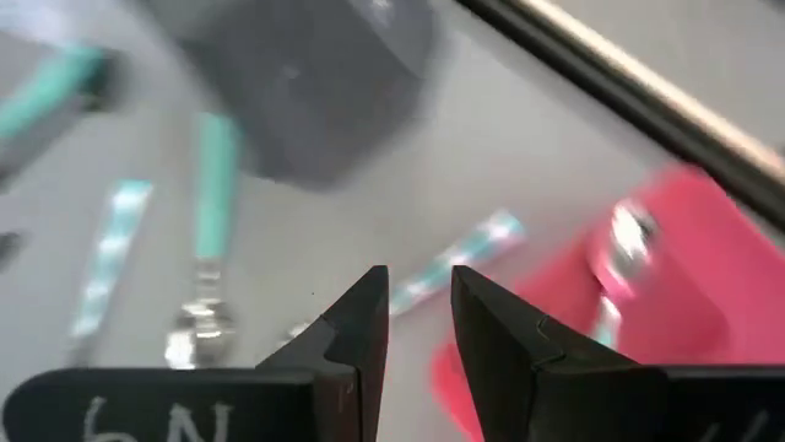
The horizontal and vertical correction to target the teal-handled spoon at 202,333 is 6 in to the left and 5 in down.
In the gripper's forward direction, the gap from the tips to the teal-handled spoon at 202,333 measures 5 in.
